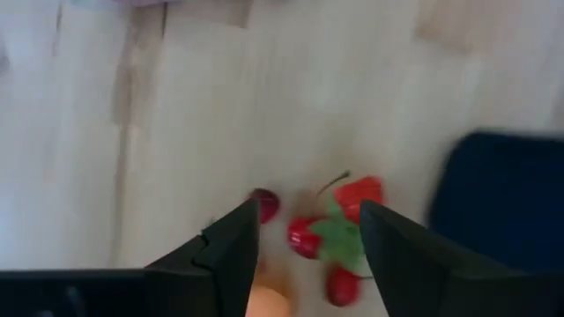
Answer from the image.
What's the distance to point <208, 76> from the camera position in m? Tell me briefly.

Judging by eye, point <208, 76> is 0.162 m from the camera.

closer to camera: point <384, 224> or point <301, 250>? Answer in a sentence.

Between point <384, 224> and point <301, 250>, the one that comes first in depth is point <384, 224>.

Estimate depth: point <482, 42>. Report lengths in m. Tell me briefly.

Point <482, 42> sits 0.164 m from the camera.

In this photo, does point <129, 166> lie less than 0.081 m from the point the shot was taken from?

no

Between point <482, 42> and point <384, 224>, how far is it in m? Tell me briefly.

Straight-line distance, point <384, 224> to point <482, 42>: 0.146 m.

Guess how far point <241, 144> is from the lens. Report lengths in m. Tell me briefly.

From the lens, point <241, 144> is about 0.167 m away.

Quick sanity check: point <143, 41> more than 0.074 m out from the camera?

yes

